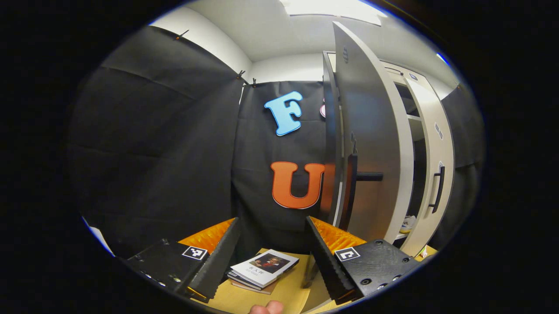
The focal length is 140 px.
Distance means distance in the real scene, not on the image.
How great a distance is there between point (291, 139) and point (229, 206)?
60.8 cm

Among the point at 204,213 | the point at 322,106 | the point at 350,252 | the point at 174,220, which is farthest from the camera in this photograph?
the point at 322,106

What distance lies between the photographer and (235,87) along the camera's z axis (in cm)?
83.2

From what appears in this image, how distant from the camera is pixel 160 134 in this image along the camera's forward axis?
0.416 metres

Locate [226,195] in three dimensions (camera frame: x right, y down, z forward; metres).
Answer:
(-0.317, 0.258, 0.772)

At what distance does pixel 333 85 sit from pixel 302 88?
624 millimetres

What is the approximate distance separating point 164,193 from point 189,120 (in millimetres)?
396

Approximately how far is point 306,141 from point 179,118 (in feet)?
2.310

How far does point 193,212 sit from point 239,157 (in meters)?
0.461

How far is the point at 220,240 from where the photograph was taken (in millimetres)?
89

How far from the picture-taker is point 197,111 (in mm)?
580

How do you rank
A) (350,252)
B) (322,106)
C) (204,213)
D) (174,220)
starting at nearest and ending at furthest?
1. (350,252)
2. (174,220)
3. (204,213)
4. (322,106)

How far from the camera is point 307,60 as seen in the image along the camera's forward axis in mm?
1299

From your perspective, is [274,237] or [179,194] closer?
[179,194]

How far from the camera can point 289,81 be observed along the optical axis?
0.911 meters

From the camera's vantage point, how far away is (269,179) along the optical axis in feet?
2.678

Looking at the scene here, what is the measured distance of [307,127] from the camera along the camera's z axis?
83.0cm

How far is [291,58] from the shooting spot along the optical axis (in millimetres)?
1359

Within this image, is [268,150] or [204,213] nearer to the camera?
[204,213]

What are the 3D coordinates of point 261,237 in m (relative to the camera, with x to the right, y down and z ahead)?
(-0.114, 0.598, 0.775)

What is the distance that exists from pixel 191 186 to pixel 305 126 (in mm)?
738

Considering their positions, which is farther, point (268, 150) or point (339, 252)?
point (268, 150)

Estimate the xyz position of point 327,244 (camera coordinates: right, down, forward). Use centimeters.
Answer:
(4.0, 8.3, 9.1)
